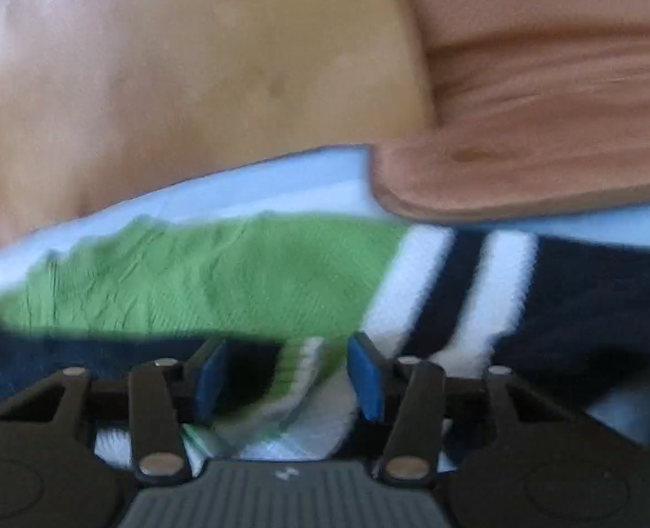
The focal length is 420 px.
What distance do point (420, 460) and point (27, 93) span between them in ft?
1.262

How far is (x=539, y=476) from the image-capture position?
52 millimetres

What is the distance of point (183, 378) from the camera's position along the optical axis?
9.4 cm

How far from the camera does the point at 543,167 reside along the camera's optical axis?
195mm

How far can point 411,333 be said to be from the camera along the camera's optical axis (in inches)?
6.38

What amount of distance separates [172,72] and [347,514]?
11.87 inches

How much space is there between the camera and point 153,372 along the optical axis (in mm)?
87

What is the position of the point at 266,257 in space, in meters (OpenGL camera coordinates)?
(-0.029, 0.003, -0.205)

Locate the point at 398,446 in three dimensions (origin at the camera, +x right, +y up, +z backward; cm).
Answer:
(1.3, -3.1, -6.5)

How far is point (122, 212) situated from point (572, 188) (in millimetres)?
353

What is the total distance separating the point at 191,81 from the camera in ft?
0.892

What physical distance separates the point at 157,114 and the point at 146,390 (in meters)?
0.272

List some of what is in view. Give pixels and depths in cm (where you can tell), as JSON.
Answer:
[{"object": "sweater", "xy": [238, 273], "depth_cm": 20.3}, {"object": "brown cushion", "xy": [573, 72]}]

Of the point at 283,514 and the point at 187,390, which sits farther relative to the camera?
the point at 187,390

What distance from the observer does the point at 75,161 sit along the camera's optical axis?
318mm

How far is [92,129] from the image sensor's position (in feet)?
0.973

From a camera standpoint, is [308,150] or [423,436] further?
[308,150]

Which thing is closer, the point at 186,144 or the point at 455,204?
the point at 455,204
